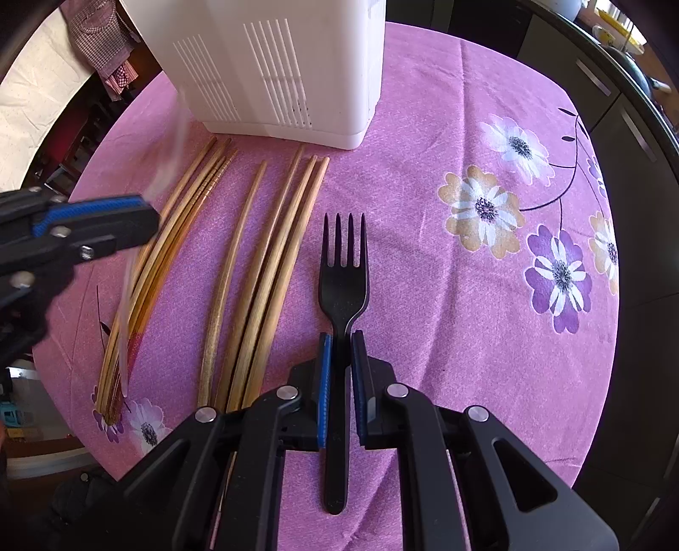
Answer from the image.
Between the fork near <343, 279> and the point at <269, 450>, the one closer to the camera is the point at <269, 450>.
Between the point at <520, 177> and the point at <413, 363>, the one closer to the camera is the point at <413, 363>.
Between the point at <157, 132> and the point at <391, 200>, the one closer to the camera is the point at <391, 200>.
Between the fork near <343, 279> and the point at <157, 132>, the distance is 242 mm.
From the viewpoint of this photo, the point at <341, 247> is 140 mm away.
The estimated depth of the point at <190, 313> from the camera is 139 mm.
